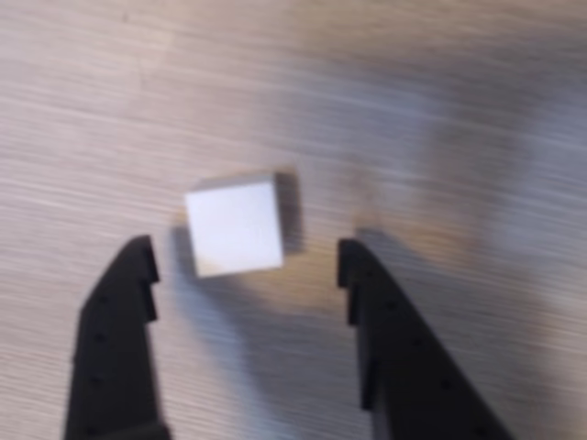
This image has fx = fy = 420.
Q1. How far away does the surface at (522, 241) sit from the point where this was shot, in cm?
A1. 13.9 centimeters.

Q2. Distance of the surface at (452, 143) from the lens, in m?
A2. 0.133 meters.

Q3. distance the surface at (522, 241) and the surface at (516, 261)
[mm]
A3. 8 millimeters.

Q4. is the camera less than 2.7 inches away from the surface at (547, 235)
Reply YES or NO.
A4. NO.

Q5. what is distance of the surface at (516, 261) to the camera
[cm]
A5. 14.0 centimeters.

